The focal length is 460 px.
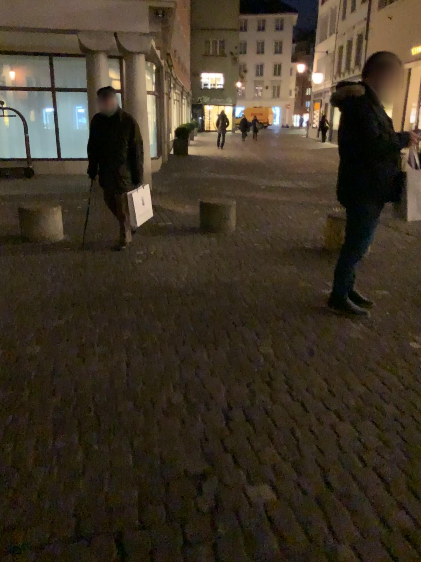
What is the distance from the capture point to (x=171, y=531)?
1.54m

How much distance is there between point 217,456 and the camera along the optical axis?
1.90 meters

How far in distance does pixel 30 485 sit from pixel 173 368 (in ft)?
3.34

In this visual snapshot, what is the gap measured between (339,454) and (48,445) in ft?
4.04

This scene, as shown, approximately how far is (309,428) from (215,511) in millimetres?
662

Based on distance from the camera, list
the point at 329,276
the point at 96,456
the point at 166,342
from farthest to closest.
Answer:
the point at 329,276 > the point at 166,342 > the point at 96,456

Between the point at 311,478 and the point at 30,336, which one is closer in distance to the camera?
the point at 311,478

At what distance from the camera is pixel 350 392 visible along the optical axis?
7.84ft

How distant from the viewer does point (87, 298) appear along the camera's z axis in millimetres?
3691

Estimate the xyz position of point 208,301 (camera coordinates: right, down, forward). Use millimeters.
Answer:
(-10, 204, 3645)

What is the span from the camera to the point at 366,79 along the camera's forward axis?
309cm

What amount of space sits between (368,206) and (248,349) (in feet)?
4.23

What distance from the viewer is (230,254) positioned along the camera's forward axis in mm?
4965

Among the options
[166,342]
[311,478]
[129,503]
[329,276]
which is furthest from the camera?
[329,276]

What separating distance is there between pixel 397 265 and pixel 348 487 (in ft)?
10.5

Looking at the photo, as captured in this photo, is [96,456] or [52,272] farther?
[52,272]

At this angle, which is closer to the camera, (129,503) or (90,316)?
(129,503)

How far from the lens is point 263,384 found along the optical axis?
2.46 meters

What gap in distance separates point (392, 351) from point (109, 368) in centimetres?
170

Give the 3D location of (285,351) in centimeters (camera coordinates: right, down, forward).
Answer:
(46, 47, 283)

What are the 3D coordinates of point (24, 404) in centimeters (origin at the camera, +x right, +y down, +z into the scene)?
(-91, 63, 226)

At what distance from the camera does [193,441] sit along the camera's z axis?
2.00m

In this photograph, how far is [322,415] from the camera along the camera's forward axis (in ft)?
7.23
